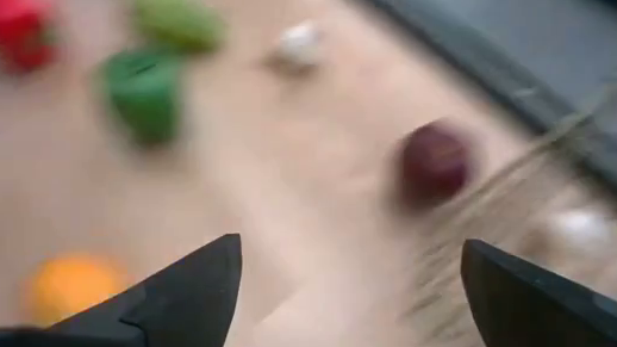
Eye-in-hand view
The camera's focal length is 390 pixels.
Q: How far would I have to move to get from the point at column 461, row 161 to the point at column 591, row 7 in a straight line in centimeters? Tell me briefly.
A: Somewhere around 228.6 centimeters.
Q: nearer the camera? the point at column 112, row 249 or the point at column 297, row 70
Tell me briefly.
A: It looks like the point at column 112, row 249 is nearer.
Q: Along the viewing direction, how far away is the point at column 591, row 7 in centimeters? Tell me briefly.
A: About 195.8 centimeters.
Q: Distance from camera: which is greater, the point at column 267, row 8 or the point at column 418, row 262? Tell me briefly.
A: That's the point at column 267, row 8.
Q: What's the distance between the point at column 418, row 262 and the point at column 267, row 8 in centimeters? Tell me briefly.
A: Straight line: 37.8 centimeters.
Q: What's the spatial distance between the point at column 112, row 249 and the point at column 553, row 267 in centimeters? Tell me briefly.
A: Around 39.8 centimeters.
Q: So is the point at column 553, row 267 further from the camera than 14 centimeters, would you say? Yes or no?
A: yes
